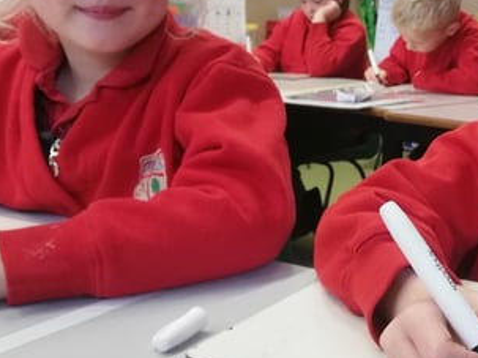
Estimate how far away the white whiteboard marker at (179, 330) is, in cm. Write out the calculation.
Edges: (153, 350), (206, 313)
Actual size parallel to the image plane ≈ 4.8 cm
Size in the image = √((206 - 153)² + (350 - 313)²) = 65 px
Focal length ≈ 760 px
Depth = focal length × actual size / size in the image = 760 × 4.8 / 65 = 56.1 cm
